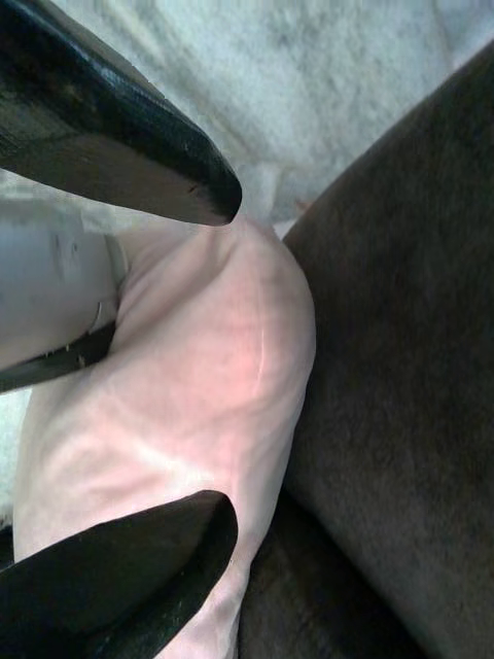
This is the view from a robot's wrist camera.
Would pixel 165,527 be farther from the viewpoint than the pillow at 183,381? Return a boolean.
False
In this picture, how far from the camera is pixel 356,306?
About 18.6 centimeters
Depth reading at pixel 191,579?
About 7.3 centimeters
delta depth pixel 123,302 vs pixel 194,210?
About 9.3 centimeters
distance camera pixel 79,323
About 18.3 centimeters
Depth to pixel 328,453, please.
About 20.5 centimeters
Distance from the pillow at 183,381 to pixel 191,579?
About 9.4 centimeters
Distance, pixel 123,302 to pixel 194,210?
About 10.3 centimeters
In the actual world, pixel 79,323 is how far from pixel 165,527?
About 12.0 centimeters
